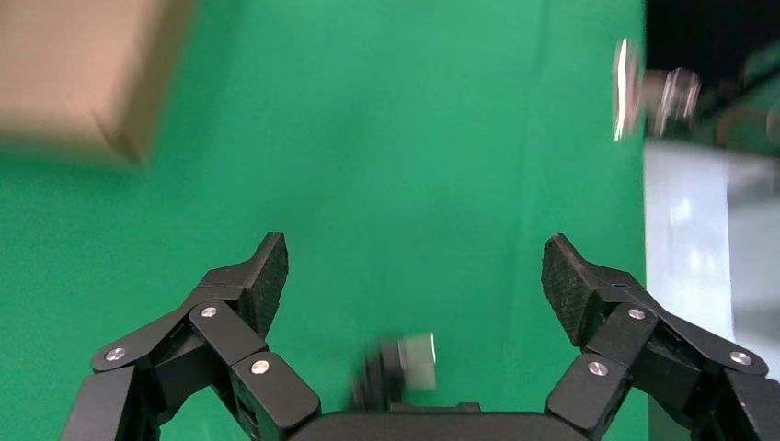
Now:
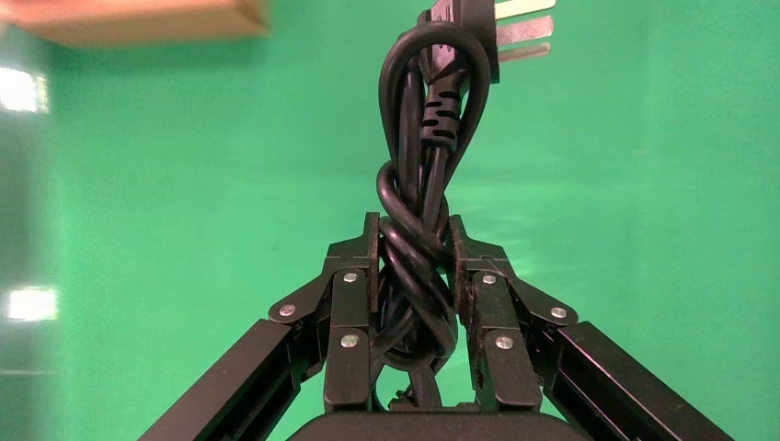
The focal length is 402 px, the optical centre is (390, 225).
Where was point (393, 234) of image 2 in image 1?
moved
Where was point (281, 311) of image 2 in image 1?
on the gripper
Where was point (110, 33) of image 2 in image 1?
out of view
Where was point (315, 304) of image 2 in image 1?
on the gripper
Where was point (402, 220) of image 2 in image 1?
moved
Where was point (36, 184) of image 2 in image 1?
out of view
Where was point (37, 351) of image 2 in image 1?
out of view
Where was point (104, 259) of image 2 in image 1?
out of view
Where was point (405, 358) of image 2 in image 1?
moved
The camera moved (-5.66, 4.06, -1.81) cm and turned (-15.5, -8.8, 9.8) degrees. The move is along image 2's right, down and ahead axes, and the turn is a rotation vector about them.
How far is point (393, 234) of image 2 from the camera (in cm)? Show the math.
Same point in image 1: it moved, so can't triangulate
Depth ≈ 14.1 cm
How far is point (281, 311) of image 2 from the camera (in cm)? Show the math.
Same point in image 1: it moves with the camera, so can't triangulate
Depth ≈ 10.6 cm
